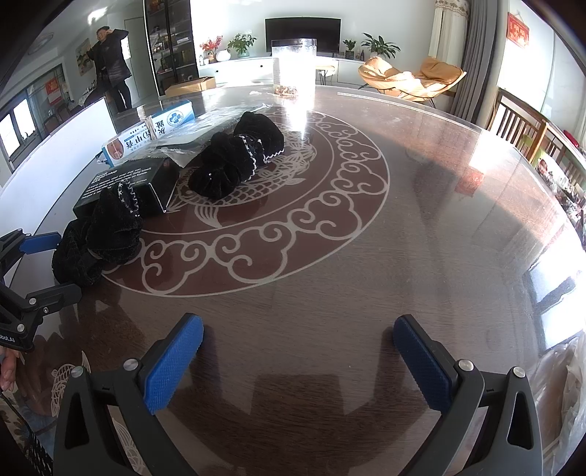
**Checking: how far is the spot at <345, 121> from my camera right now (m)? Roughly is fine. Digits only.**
0.29

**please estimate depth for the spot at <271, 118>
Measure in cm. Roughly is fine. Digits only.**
29

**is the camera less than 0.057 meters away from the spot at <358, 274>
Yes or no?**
No.

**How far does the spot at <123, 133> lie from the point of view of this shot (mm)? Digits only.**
214

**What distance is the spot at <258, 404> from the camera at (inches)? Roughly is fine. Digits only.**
4

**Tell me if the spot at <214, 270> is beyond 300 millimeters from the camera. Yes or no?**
No.

